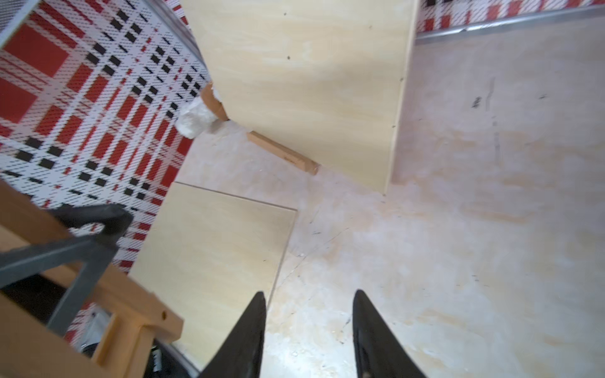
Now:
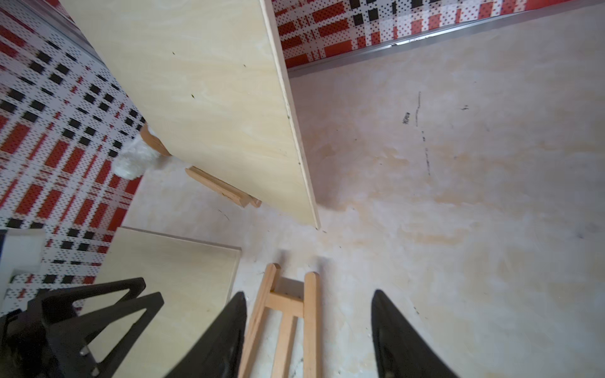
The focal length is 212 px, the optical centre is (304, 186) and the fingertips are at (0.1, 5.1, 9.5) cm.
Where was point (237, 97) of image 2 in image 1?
[346, 59]
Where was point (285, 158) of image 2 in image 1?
[378, 121]
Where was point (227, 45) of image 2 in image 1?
[358, 6]
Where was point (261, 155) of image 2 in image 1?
[348, 118]
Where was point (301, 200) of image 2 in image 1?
[378, 165]
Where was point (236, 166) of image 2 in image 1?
[310, 130]
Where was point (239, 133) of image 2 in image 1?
[331, 96]
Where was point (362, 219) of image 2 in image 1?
[423, 193]
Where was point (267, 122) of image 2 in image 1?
[373, 84]
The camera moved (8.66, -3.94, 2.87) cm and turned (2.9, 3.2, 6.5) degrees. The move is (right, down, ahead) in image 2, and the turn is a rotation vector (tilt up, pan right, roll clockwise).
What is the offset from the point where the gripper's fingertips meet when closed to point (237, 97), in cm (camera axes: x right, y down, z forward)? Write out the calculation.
Same point in image 1: (346, 59)
Lens distortion: small
Without the rotation = (346, 59) rotated by (-2.9, -3.2, -6.5) degrees = (319, 71)
Parallax in x = 319 - 237 = 82 px
Pixels from centre = 319 - 304 = 15 px
Depth = (focal length · move right - pixels from centre · move ahead) / parallax = (212 · 8.66 - 15 · 2.87) / 82 = (1835.92 - 43.05) / 82 = 1792.87 / 82 = 21.9 cm
Right of the camera ≈ -6.9 cm
Down from the camera ≈ -8.6 cm
From the fingertips = (right, down, depth) - fingertips = (-6.9, -8.6, 21.9) - (0.1, 5.1, 9.5) = (-7.0, -13.7, 12.4) cm
Between the fingers? no
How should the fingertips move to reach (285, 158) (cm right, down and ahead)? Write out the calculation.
Same point in image 1: (378, 121)
Lens distortion: small
Without the rotation = (378, 121) rotated by (-2.9, -3.2, -6.5) degrees = (357, 127)
Parallax in x = 357 - 285 = 72 px
Pixels from centre = 357 - 304 = 53 px
Depth = (focal length · move right - pixels from centre · move ahead) / parallax = (212 · 8.66 - 53 · 2.87) / 72 = (1835.92 - 152.11) / 72 = 1683.81 / 72 = 23.4 cm
Right of the camera ≈ -2.1 cm
Down from the camera ≈ -2.8 cm
From the fingertips = (right, down, depth) - fingertips = (-2.1, -2.8, 23.4) - (0.1, 5.1, 9.5) = (-2.2, -7.9, 13.9) cm
Between the fingers? no
